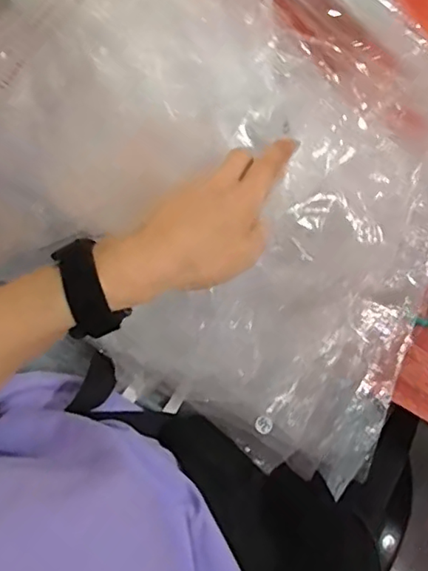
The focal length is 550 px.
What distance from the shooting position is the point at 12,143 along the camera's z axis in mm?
487

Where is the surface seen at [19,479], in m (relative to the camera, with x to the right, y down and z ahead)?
(-0.096, 0.092, 0.323)

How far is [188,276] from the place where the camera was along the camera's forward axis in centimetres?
37.0

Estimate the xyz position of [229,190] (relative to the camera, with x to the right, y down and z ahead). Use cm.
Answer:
(1.3, -7.0, 38.1)

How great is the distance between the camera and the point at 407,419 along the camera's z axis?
0.590m

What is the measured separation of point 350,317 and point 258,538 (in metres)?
0.177

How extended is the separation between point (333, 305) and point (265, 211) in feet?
0.450

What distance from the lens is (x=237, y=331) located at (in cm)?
45.0

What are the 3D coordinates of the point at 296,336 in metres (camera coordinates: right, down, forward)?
(0.076, 0.039, 0.500)

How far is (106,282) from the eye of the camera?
35.0cm

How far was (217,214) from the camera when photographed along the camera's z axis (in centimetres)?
37.1

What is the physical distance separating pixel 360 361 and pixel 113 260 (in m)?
0.238

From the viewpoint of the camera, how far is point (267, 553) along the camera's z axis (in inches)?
17.99

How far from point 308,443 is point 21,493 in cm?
24.1

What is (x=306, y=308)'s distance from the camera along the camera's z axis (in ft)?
1.638

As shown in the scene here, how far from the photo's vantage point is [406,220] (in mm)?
471
